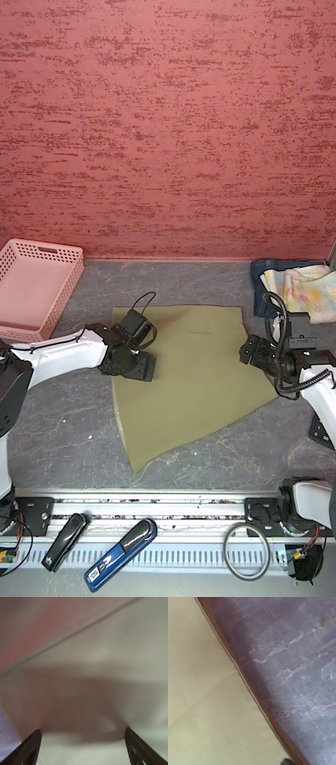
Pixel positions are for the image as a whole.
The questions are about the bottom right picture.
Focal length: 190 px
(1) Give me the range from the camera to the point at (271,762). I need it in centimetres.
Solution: About 18.9 centimetres.
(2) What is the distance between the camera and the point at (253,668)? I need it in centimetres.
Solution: About 19.1 centimetres.
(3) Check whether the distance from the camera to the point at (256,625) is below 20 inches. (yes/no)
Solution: Yes.
